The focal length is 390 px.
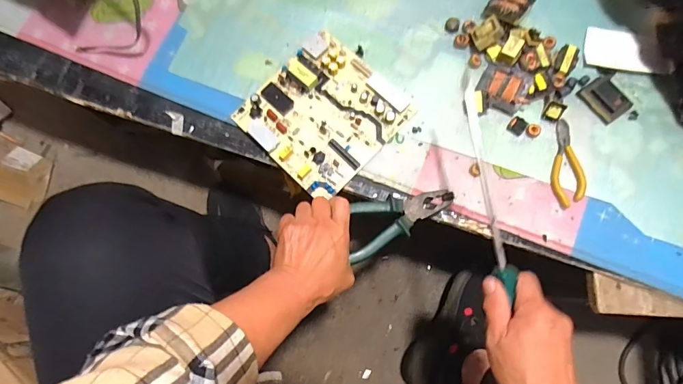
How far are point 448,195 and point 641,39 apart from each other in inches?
13.45

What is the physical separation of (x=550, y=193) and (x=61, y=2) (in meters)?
0.736

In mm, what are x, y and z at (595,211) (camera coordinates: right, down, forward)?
(315, 24, 483)

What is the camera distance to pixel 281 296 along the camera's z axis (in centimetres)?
38.2

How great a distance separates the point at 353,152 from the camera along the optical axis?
517 mm

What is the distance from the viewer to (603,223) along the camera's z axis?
480mm

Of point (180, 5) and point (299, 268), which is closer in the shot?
point (299, 268)

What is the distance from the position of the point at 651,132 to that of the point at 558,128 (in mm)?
118

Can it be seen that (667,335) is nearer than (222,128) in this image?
No

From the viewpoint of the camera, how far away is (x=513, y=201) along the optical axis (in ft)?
1.618

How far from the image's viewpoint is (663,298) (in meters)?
0.467

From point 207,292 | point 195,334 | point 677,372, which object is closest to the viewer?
point 195,334

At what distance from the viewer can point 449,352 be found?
63.5cm

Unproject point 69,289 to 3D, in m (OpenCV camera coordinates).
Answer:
(-0.243, 0.087, 0.348)

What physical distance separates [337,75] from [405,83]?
9.4 cm

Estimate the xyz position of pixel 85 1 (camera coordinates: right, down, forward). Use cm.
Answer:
(-38.1, -28.4, 58.0)

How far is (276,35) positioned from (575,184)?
0.450m

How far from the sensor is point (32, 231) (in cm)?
33.7

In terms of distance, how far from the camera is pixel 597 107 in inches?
19.79

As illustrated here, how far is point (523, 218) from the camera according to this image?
0.489 metres

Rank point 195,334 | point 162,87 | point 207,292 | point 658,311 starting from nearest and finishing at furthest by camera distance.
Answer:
1. point 195,334
2. point 207,292
3. point 658,311
4. point 162,87

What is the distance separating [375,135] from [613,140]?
0.305 meters

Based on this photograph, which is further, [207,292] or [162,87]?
[162,87]
